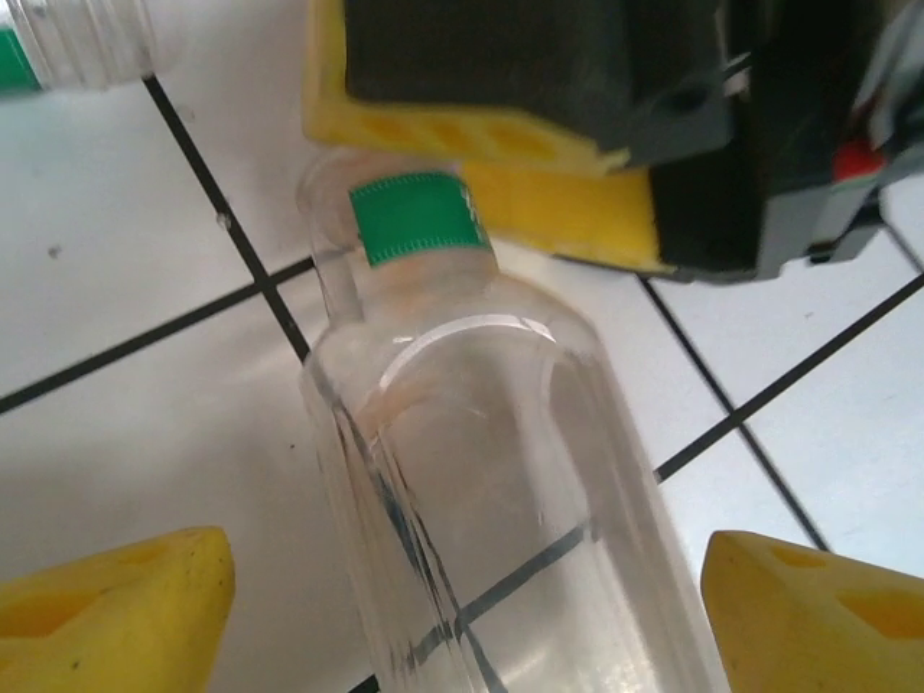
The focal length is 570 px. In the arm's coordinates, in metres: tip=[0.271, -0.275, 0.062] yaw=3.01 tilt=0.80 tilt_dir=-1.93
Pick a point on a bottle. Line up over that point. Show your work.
Bottle: pixel (506, 477)
Spot straight below the gripper: (419, 549)
Error right in the picture ≈ 0.022 m
Error up in the picture ≈ 0.017 m
Picture right, in the arm's axes = (cos(yaw), sin(yaw)) = (cos(3.01), sin(3.01)) = (-0.991, 0.131)
Picture up, in the arm's axes = (-sin(yaw), cos(yaw)) = (-0.131, -0.991)
Move = error right × picture right + error up × picture up = 0.022 × (-0.991, 0.131) + 0.017 × (-0.131, -0.991) = (-0.024, -0.014) m
Goal = tip + move = (0.271, -0.275) + (-0.024, -0.014) = (0.247, -0.289) m
Length of the move = √((-0.024)² + (-0.014)²) = 0.028 m
Lined up to begin with (within 0.02 m)? 0.028 ≥ 0.02, so no
